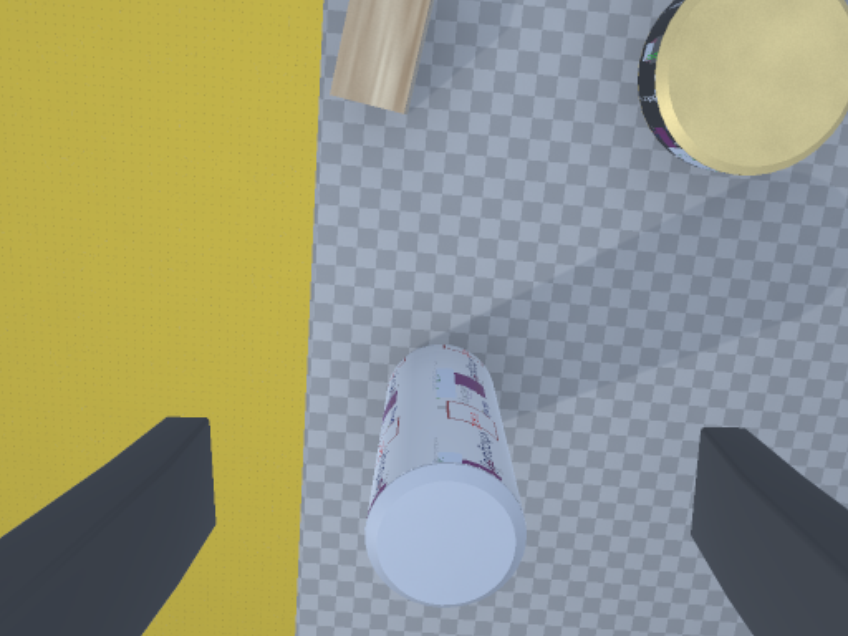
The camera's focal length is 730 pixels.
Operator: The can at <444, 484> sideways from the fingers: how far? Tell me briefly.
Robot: About 0.3 centimeters to the left.
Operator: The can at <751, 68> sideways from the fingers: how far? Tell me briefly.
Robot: About 12.0 centimeters to the right.
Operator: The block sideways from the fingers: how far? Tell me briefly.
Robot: About 2.8 centimeters to the left.
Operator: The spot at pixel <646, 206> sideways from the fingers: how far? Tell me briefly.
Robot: About 9.0 centimeters to the right.
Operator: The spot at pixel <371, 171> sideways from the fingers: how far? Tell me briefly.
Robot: About 3.9 centimeters to the left.
